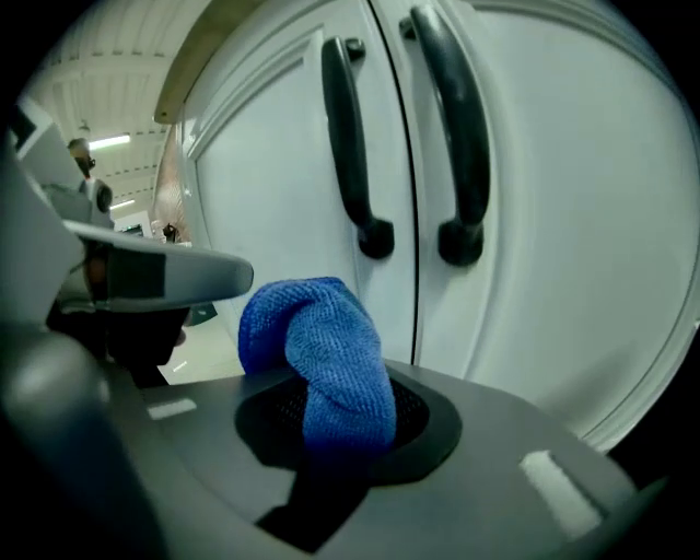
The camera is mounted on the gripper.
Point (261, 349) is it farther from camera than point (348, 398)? yes
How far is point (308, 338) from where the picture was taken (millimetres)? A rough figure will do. About 74 mm.
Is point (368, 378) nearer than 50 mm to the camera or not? no
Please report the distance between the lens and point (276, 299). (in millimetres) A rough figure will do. Estimated at 77 mm.
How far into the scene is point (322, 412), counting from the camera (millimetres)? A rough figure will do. I'd say 62 mm.
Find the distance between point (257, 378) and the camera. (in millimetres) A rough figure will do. Approximately 66 mm.
